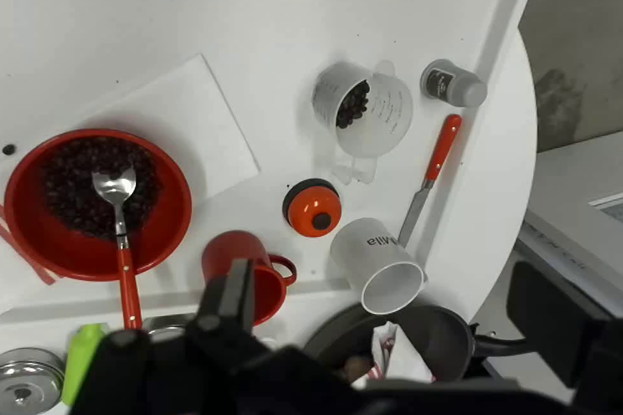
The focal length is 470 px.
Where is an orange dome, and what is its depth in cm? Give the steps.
Location: (311, 212)
Opposite edges: (299, 182), (325, 235)
Span in pixels = √((325 - 299)² + (235 - 182)²) = 59 px
Physical span ≈ 6.9 cm
Depth = focal length · physical span / span in pixels = 470 · 6.9 / 59 = 55.0 cm
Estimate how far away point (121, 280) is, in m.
0.465
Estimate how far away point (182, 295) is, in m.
0.587
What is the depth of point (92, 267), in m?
0.472
